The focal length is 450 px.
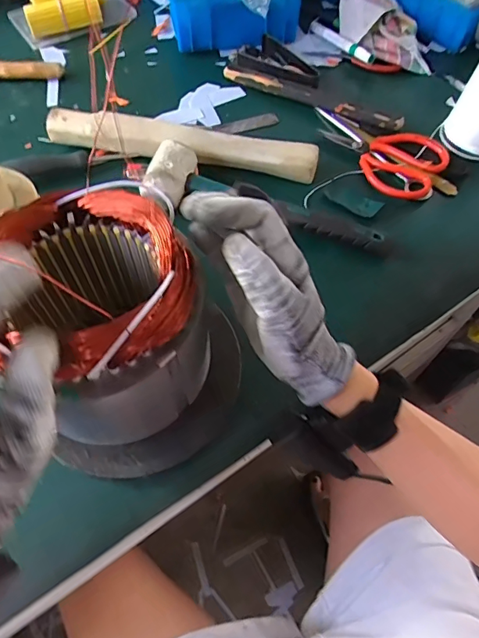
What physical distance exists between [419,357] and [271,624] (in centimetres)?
60.6

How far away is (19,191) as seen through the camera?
424mm

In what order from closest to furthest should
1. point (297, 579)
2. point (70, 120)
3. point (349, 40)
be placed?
point (70, 120)
point (349, 40)
point (297, 579)

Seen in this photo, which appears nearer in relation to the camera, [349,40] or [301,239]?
[301,239]

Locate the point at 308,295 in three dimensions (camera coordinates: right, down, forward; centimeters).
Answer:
(4.4, -1.5, 28.8)

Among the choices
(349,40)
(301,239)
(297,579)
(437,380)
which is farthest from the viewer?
(437,380)

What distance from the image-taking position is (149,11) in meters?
0.717

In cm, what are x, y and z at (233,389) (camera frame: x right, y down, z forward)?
(-0.6, 6.4, 40.9)

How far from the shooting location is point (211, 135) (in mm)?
533

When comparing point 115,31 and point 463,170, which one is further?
point 115,31

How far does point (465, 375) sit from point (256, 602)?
2.349 ft

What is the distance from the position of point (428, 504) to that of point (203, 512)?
2.567ft

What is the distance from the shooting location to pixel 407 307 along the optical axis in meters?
0.476

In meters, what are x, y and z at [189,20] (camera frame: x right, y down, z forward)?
(-0.070, -0.424, 0.637)

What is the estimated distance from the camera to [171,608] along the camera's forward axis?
517 millimetres

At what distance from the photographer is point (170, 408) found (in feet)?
1.172

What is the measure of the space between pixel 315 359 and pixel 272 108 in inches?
17.57

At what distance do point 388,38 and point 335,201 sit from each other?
11.75 inches

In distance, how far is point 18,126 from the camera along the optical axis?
59.8cm

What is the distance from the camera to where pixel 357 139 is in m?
0.571

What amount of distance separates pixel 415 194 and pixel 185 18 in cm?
41.2

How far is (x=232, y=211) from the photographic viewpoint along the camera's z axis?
0.901 ft

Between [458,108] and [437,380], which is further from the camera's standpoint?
[437,380]
